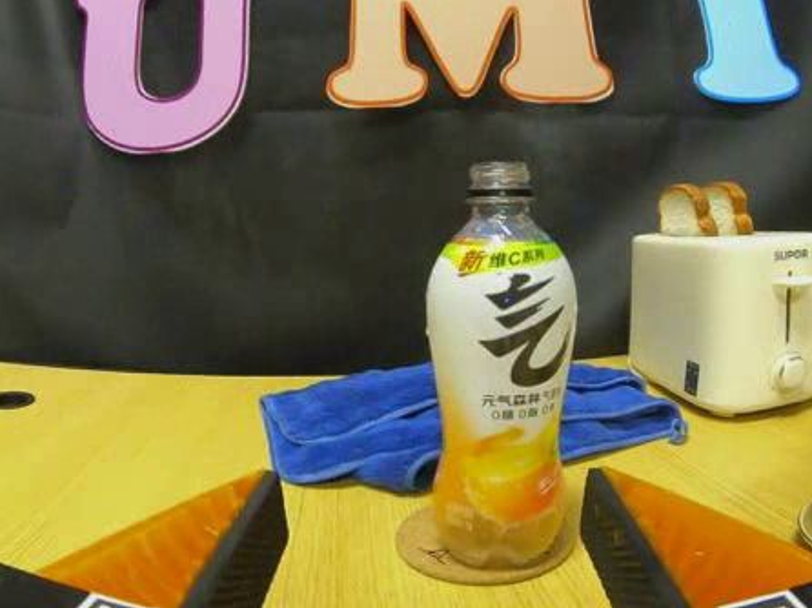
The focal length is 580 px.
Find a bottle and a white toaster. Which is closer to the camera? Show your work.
Bottle: at (497, 275), depth ≈ 20.5 cm
White toaster: at (723, 290), depth ≈ 39.4 cm
Compare the depths: 20.5 < 39.4
Answer: bottle
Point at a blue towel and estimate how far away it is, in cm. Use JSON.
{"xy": [352, 426], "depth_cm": 38.0}
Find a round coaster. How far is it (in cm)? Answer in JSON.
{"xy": [425, 554], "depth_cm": 24.0}
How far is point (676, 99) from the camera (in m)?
0.689
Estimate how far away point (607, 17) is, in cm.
67.7
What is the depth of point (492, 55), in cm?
65.0
